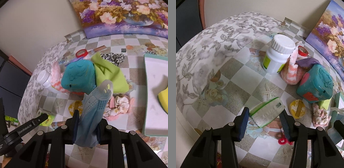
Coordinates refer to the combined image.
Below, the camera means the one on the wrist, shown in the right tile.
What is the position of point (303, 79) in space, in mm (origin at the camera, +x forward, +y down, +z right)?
(201, -14, 124)

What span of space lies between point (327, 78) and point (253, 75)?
199 mm

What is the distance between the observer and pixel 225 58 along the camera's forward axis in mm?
220

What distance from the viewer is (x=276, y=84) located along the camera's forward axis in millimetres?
214

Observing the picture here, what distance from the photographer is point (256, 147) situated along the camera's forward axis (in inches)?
5.56

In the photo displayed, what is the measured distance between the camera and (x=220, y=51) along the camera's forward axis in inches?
9.00

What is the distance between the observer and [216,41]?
0.245 metres

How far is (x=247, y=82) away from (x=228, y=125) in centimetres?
13.7

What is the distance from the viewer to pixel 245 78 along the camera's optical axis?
8.03 inches

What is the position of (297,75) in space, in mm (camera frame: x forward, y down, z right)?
(220, -26, 112)

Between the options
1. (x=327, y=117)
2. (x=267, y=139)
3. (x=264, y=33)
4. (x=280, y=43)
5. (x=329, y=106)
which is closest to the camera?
(x=280, y=43)

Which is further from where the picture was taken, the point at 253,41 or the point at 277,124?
the point at 253,41

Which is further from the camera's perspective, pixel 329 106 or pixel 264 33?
pixel 264 33

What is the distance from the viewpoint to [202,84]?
0.177m

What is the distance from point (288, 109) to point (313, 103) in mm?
90

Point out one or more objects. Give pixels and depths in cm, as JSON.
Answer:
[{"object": "white pill bottle", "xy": [279, 54], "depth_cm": 15.2}, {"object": "orange-white fuzzy cloth", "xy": [292, 69], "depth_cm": 16.5}, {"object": "green tissue pack", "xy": [266, 113], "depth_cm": 9.6}]

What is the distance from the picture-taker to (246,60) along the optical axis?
0.227 metres

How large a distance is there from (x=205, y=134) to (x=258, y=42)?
0.993 feet
